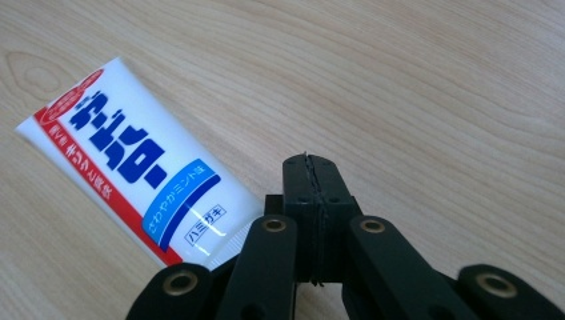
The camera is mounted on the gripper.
* **closer: the point at (176, 42) or the point at (168, 118):** point at (168, 118)
* **depth of the point at (420, 162) (centimetres):** 14.1
* **camera depth of the point at (84, 24) (centimetres):** 18.1
* **the point at (371, 50) distance from viewpoint (centimetres):** 17.0
* **the point at (353, 56) depth estimate (centimetres):** 16.8
* **depth at the point at (453, 66) (centimetres):** 16.5
